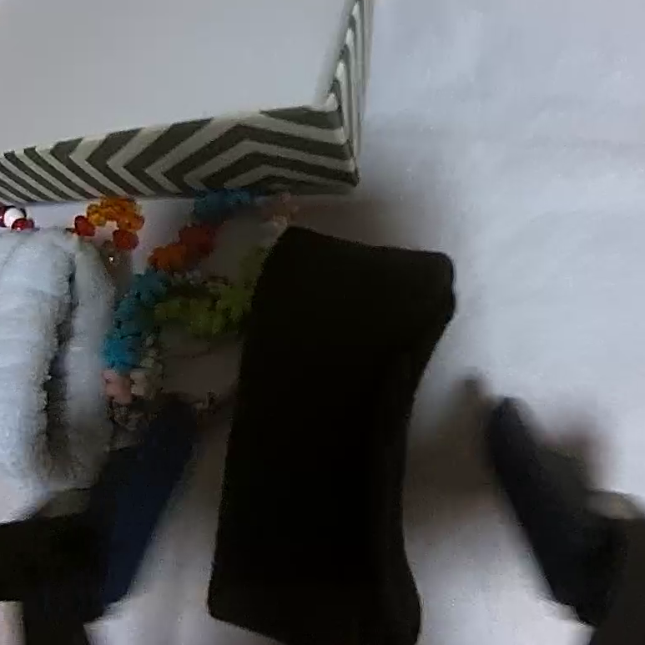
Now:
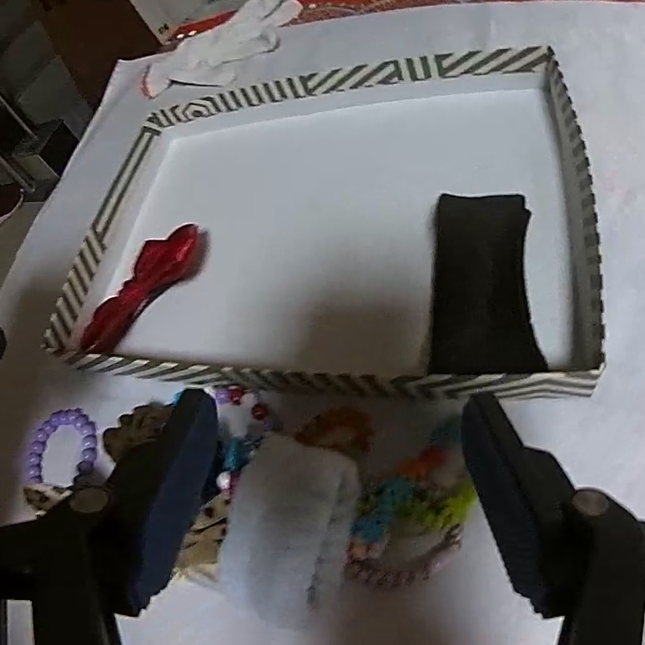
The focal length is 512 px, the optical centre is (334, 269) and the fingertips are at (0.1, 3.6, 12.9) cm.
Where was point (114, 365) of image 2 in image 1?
out of view
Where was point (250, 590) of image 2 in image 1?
out of view
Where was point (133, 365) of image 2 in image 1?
out of view
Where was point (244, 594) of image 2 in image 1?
out of view
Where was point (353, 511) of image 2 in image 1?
[100, 324]
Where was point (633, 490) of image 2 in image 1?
[513, 249]
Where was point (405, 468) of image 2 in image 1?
[156, 256]
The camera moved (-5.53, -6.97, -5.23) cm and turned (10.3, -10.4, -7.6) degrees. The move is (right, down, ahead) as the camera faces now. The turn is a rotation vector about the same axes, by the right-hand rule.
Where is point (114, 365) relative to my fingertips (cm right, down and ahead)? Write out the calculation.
In image 1: out of view, so can't triangulate
Estimated depth: about 28.4 cm
Right of the camera: about -13.2 cm
Down from the camera: about 5.7 cm
From the fingertips = (right, down, depth) - fingertips = (-13.2, 5.7, 28.4) - (0.1, 3.6, 12.9) = (-13.3, 2.1, 15.5) cm
Between the fingers? no
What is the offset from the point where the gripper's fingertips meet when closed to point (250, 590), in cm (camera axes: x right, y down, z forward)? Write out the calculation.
In image 1: out of view, so can't triangulate
Estimated depth: about 17.7 cm
Right of the camera: about -3.4 cm
Down from the camera: about 13.1 cm
From the fingertips = (right, down, depth) - fingertips = (-3.4, 13.1, 17.7) - (0.1, 3.6, 12.9) = (-3.5, 9.5, 4.8) cm
Between the fingers? no
